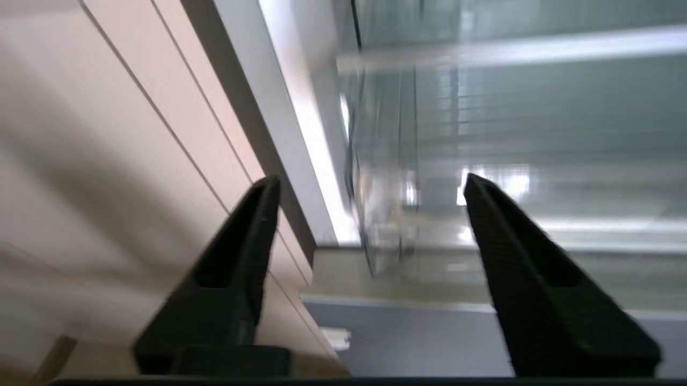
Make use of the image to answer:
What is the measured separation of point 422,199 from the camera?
0.36 m

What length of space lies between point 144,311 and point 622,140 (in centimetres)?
81.8

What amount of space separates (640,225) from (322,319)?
0.34 m

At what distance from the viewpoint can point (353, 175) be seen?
0.32 metres

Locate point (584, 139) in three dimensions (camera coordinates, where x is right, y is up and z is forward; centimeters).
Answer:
(21.3, 4.9, 30.4)

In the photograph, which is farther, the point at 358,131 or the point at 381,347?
the point at 381,347

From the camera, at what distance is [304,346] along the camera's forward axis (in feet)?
2.53

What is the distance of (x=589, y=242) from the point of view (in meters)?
0.34

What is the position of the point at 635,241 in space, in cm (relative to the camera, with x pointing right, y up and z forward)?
(28.1, -4.6, 33.1)

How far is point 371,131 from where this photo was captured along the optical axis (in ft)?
1.00

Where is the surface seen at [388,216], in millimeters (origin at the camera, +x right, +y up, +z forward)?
(44, -23, 356)

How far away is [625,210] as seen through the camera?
1.084ft

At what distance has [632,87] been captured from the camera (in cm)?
26.3

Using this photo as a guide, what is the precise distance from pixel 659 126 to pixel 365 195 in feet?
0.82

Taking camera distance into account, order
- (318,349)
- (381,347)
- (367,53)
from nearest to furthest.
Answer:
(367,53) → (381,347) → (318,349)

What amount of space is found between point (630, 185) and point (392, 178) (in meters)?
0.22

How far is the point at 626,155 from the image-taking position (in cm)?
30.0

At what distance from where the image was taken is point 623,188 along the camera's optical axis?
32.0cm

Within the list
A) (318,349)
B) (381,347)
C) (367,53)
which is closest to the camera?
(367,53)

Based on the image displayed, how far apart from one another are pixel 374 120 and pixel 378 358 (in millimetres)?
358

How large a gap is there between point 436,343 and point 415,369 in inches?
4.86
